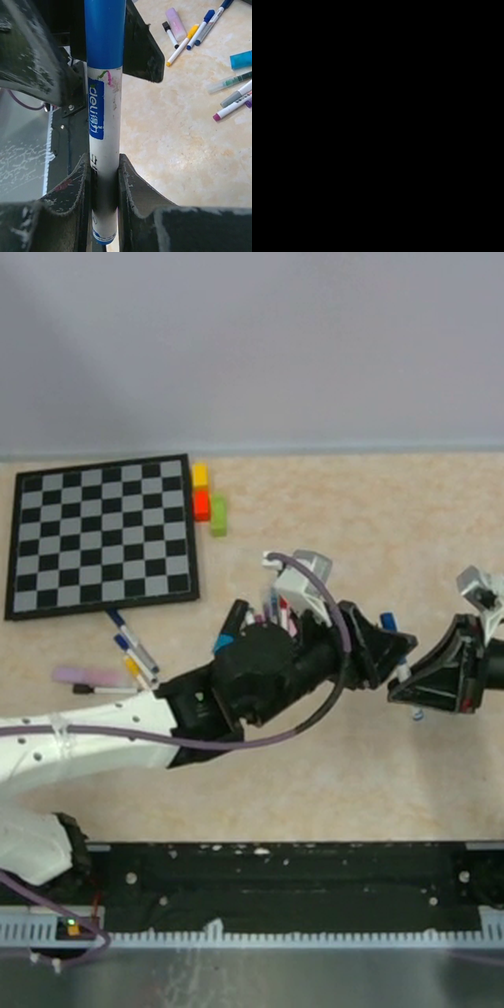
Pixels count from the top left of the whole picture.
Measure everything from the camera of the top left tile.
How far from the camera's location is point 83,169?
0.365 ft

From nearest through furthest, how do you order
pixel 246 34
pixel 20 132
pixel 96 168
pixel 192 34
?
pixel 96 168
pixel 246 34
pixel 192 34
pixel 20 132

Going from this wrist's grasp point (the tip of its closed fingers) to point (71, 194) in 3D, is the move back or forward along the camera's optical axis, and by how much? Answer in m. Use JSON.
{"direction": "back", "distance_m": 0.067}

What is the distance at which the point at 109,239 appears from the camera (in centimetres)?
13.3

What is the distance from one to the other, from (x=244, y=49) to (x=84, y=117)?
0.339 meters

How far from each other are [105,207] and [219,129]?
0.271 metres

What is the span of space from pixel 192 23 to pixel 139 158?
332 millimetres

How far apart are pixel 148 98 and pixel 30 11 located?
1.263 ft

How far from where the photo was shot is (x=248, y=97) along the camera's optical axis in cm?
33.9

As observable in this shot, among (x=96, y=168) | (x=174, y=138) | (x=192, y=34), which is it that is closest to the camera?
(x=96, y=168)

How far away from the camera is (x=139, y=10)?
0.663m

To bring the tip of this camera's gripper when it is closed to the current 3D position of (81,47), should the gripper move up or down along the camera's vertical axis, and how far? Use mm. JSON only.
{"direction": "up", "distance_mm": 71}

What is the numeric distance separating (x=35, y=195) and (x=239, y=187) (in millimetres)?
367

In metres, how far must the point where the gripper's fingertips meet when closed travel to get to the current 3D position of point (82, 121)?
0.374

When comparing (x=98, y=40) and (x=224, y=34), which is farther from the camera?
(x=224, y=34)

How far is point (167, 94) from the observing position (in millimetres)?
432

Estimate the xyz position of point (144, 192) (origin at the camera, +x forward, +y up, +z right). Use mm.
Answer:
(86, -25, 7)

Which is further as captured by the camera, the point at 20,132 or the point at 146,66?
the point at 20,132

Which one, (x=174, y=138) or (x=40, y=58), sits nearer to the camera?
(x=40, y=58)

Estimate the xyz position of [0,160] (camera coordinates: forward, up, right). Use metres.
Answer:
(0.585, -0.093, -0.337)

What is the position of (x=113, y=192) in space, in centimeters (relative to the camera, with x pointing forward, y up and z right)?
(11.9, -3.5, -0.7)

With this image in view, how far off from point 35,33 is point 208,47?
435mm

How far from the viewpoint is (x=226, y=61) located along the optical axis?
406mm

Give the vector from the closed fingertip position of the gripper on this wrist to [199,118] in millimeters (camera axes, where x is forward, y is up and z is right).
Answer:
(222, 33, 130)

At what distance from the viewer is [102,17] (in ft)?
0.252

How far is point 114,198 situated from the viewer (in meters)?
0.121

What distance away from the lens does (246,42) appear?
0.409 metres
